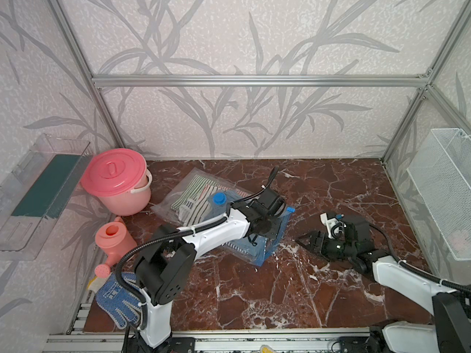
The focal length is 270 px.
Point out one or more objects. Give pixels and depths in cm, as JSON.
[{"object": "pink bucket with lid", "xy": [120, 178], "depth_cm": 91.4}, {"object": "pink watering can", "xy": [115, 237], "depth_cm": 85.6}]
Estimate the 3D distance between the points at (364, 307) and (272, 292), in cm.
28.3
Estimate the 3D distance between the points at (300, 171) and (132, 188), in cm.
68.7
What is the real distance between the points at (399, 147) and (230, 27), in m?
0.849
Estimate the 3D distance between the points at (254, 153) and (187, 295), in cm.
67.5
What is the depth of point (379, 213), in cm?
105.2
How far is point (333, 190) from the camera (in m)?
1.119
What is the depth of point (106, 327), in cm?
80.1
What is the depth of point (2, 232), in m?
0.633
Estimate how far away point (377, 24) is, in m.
0.846
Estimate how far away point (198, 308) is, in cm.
82.7
